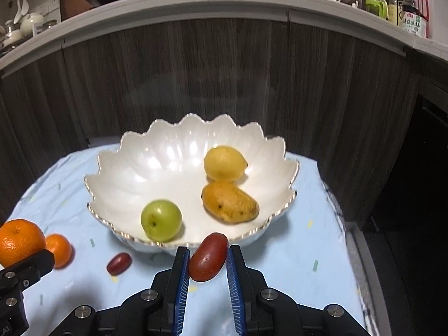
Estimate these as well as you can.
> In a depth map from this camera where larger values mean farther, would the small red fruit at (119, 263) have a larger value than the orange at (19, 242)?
yes
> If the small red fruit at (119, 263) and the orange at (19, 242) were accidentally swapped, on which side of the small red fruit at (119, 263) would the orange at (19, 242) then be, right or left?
right
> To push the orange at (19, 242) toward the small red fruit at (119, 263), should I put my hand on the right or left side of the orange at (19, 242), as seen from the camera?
left
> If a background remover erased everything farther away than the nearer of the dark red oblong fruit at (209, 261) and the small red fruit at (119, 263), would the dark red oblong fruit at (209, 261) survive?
yes
